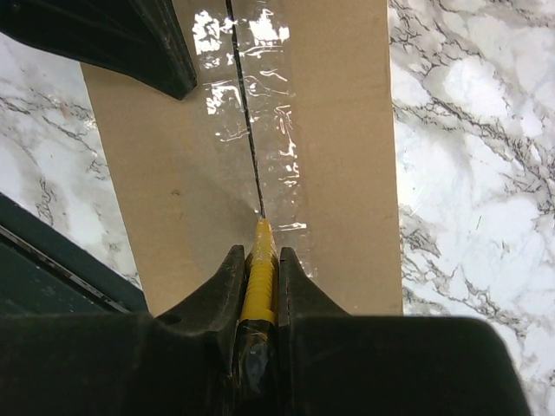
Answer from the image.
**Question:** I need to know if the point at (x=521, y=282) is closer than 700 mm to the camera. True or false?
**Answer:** True.

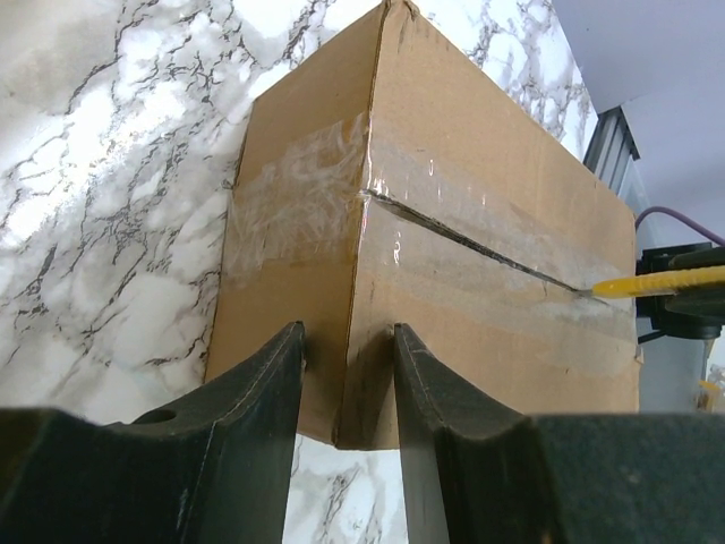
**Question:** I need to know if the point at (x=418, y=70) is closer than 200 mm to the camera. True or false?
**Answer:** True.

